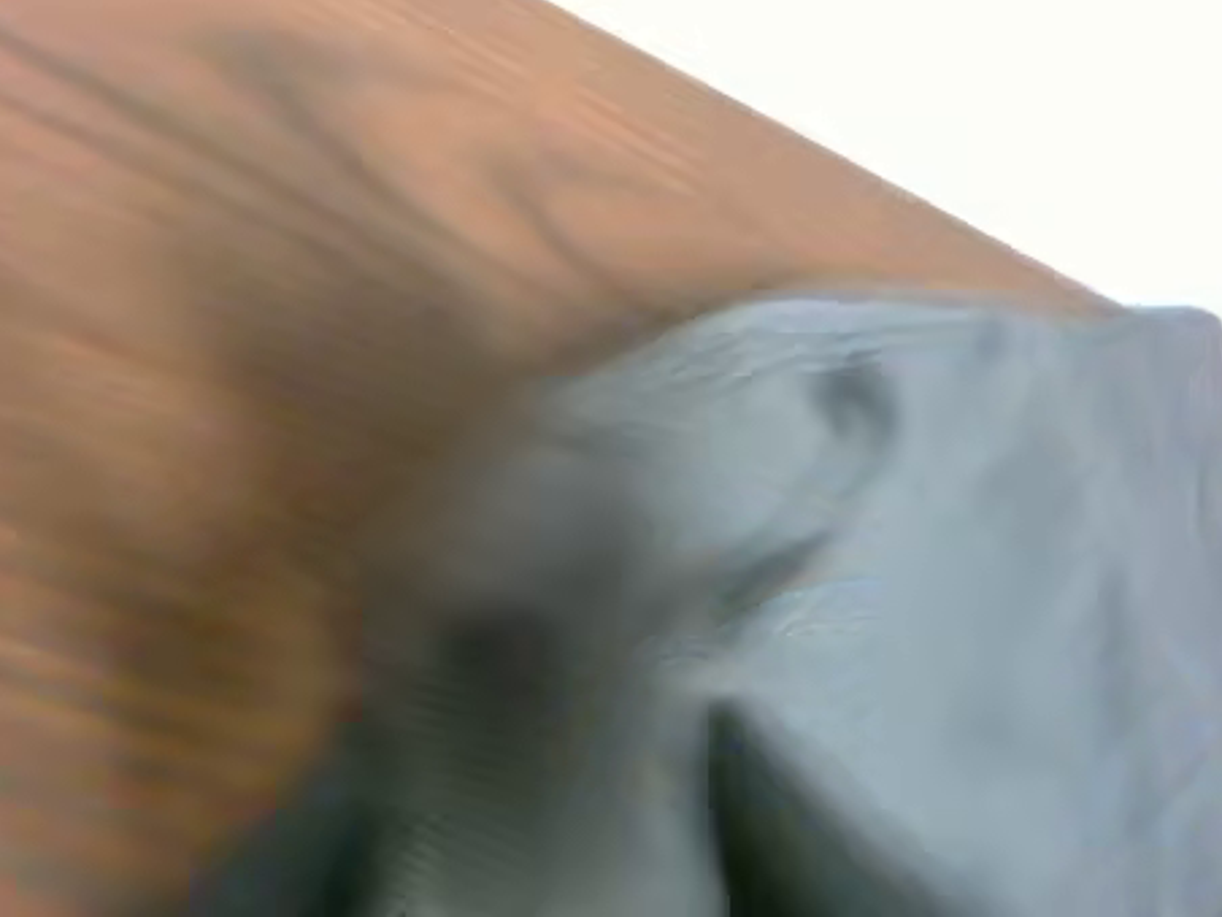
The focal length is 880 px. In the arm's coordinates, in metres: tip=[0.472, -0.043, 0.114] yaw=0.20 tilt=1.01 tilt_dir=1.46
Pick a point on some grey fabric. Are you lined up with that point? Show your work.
Grey fabric: at (890, 618)
Where the gripper would land if lowered vertically: (288, 813)
Gap right in the image ≈ 0.182 m
Gap up in the image ≈ 0.065 m
Image right, in the arm's axes = (cos(yaw), sin(yaw)) = (cos(0.20), sin(0.20)) = (0.980, 0.199)
Image up, in the arm's axes = (-sin(yaw), cos(yaw)) = (-0.199, 0.980)
Move = gap right × image right + gap up × image up = 0.182 × (0.980, 0.199) + 0.065 × (-0.199, 0.980) = (0.165, 0.100) m
Goal = tip + move = (0.472, -0.043) + (0.165, 0.100) = (0.637, 0.057) m
Distance to move = √(0.165² + 0.100²) = 0.193 m
Lined up (within 0.02 m)? 0.193 ≥ 0.02, so no
